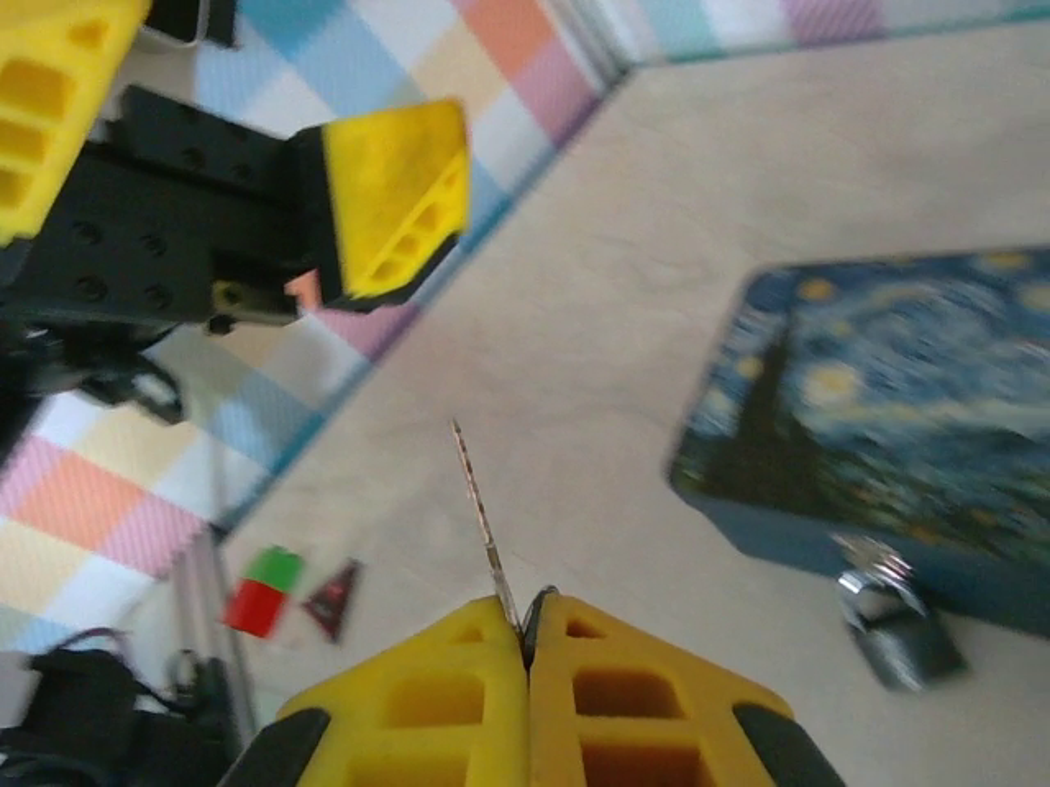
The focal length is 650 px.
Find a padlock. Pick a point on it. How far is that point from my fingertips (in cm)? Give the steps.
Where the fingertips would meet: pixel (527, 638), depth ≈ 9.3 cm
Padlock: pixel (906, 643), depth ≈ 23.9 cm
Forward = object depth - fingertip depth = 23.9 - 9.3 = 14.6 cm
Right of the fingertips ≈ 14.4 cm
Down from the fingertips ≈ 5.8 cm
Straight-line distance = √(forward² + right² + down²) = √(14.6² + 14.4² + 5.8²) = 21.3 cm
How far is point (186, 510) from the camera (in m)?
0.728
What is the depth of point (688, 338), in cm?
43.6
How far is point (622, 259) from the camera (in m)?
0.536
